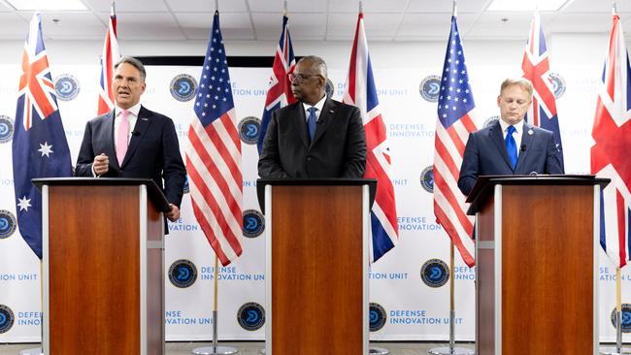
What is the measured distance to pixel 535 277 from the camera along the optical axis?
2.59 metres

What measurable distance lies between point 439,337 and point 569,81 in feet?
8.53

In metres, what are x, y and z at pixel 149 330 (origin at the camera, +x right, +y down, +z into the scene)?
(-0.73, 0.67, 2.70)

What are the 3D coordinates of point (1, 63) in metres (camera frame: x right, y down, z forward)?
(-3.20, -1.16, 6.25)

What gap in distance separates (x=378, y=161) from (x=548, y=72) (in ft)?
5.12

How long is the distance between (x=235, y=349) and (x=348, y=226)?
2.67 metres

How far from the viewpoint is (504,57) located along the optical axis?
645cm

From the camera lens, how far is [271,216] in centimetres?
273

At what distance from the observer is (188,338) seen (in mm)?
5266

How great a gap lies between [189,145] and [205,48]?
74.4 inches

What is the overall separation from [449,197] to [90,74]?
3317mm

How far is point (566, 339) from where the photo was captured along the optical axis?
2.55 meters

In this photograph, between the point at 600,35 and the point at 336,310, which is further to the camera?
the point at 600,35

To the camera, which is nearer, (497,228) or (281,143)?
(497,228)

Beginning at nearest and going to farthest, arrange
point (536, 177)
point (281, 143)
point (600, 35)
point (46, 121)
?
1. point (536, 177)
2. point (281, 143)
3. point (46, 121)
4. point (600, 35)

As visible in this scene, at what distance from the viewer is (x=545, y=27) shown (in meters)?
6.09

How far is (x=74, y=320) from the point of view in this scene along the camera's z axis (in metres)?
2.54

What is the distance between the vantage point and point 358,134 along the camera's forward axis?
3301mm

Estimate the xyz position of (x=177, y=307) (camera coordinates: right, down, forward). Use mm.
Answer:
(-1197, 1130, 5305)

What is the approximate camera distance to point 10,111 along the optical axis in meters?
5.45

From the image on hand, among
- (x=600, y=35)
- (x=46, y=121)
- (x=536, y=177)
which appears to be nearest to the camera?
(x=536, y=177)

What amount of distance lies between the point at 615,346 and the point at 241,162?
3.63m

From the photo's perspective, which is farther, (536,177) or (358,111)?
(358,111)
